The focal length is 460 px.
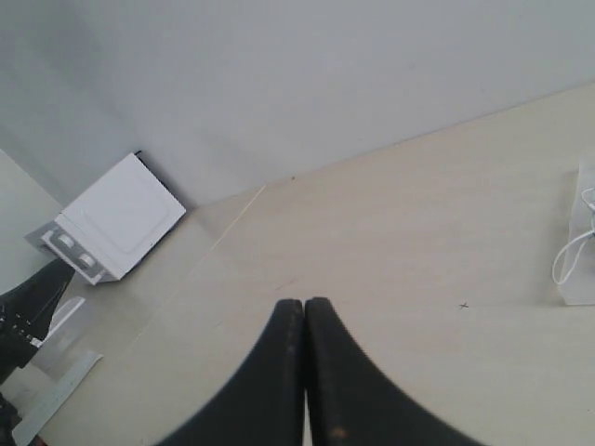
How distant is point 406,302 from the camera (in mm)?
514

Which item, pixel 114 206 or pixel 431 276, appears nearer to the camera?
pixel 431 276

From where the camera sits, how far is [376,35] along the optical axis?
74.4 cm

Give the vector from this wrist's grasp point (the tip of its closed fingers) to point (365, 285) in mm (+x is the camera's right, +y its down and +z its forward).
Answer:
(87, 68, 463)

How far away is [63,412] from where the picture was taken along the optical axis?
0.853m

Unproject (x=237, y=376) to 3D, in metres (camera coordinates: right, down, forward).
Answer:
(-0.010, 0.030, 0.082)

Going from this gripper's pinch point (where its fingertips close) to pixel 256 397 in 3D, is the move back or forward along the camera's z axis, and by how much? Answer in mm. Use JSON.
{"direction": "back", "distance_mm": 46}

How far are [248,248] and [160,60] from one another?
50.7 centimetres

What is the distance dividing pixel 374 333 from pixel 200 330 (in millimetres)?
366

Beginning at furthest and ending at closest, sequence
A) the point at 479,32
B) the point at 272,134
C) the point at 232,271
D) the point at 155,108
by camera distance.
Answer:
the point at 155,108
the point at 272,134
the point at 232,271
the point at 479,32

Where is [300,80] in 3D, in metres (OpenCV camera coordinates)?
(0.009, -0.245, 0.895)

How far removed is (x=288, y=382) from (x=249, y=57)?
0.911 meters

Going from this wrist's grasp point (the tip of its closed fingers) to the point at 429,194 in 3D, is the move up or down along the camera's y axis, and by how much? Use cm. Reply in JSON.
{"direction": "up", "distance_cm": 5.0}

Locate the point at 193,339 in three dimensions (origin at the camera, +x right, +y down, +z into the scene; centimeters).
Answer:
(-16.8, 22.0, 75.7)

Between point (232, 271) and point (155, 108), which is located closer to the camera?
point (232, 271)

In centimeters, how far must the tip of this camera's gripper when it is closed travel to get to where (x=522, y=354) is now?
33.2

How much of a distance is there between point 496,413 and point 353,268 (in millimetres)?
295

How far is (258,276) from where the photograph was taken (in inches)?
31.11

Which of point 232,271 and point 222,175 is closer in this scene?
point 232,271

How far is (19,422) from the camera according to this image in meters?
0.953

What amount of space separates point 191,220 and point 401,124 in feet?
2.472

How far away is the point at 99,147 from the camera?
155.1 centimetres

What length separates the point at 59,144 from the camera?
5.594ft

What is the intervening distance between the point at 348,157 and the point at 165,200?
2.276ft

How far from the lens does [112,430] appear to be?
692 millimetres

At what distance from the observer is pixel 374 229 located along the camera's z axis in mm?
675

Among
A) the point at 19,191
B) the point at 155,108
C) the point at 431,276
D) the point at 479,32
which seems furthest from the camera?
the point at 19,191
